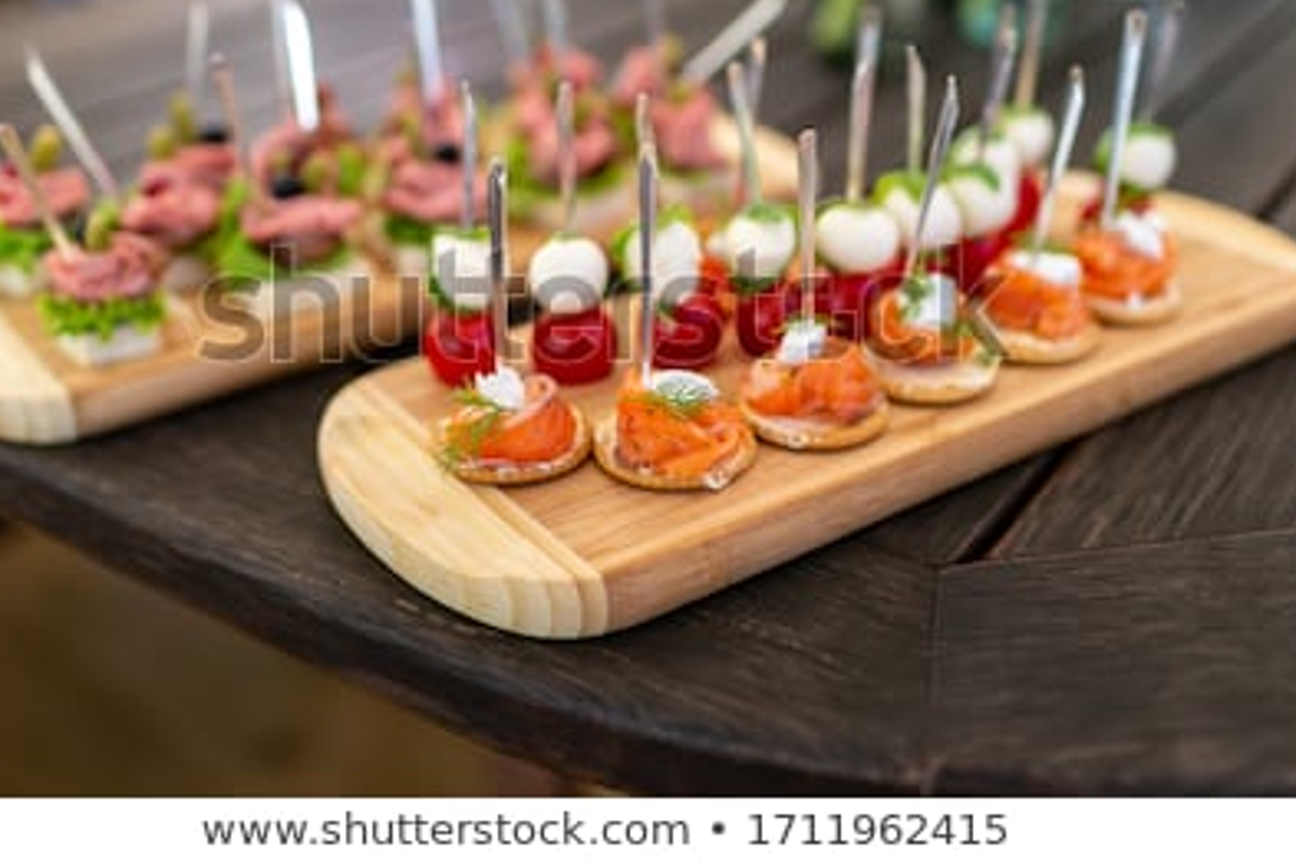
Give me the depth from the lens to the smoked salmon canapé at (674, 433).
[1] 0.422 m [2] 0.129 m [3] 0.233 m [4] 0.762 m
[4] 0.762 m
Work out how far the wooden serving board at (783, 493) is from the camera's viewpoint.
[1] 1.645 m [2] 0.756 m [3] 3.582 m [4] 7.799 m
[2] 0.756 m
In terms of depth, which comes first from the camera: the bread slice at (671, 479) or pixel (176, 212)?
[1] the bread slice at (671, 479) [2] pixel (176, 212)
[1] the bread slice at (671, 479)
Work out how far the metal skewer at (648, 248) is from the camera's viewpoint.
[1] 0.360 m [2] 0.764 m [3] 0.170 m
[2] 0.764 m
